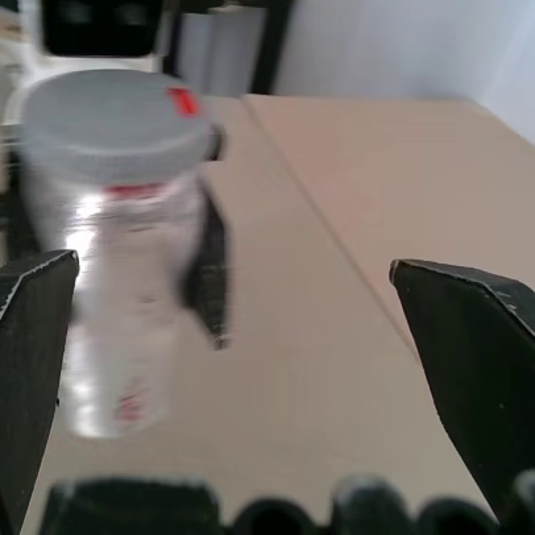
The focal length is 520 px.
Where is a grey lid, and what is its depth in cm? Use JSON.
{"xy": [102, 127], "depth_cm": 12.5}
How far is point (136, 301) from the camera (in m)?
0.146
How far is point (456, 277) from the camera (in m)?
0.081
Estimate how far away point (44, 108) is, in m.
0.132
